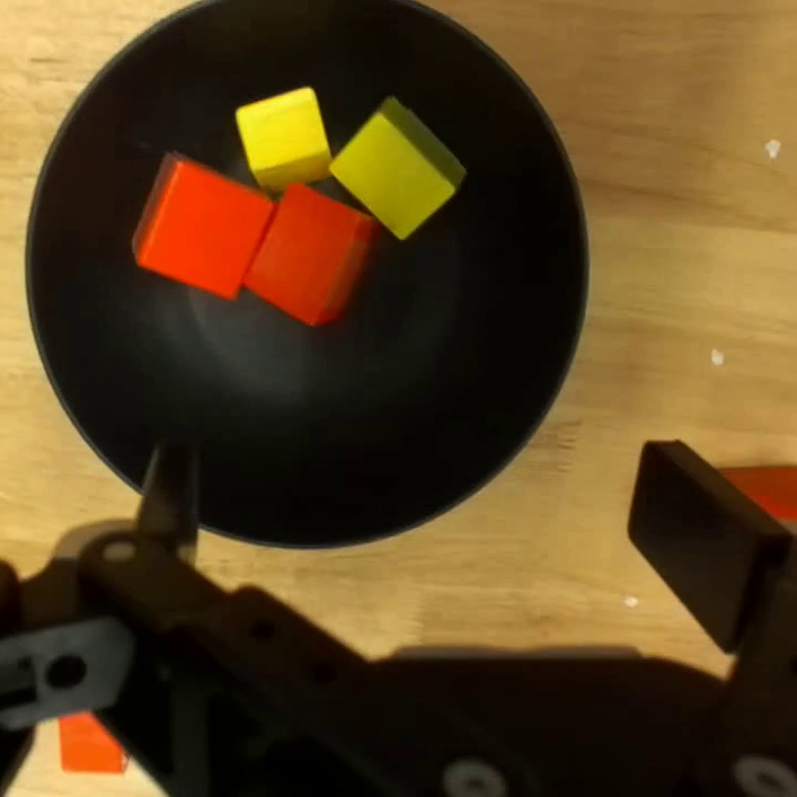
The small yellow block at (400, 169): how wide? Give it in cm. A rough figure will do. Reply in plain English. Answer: A grasp on the small yellow block at (400, 169) requires a jaw opening of about 4 cm.
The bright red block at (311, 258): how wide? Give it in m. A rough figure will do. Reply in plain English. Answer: The true width of the bright red block at (311, 258) is 0.04 m.
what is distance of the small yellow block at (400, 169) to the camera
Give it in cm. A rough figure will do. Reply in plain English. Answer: The z-distance from the camera to the small yellow block at (400, 169) is 27 cm.
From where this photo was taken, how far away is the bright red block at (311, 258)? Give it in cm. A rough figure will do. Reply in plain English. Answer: The bright red block at (311, 258) has a depth from the camera of 28 cm.
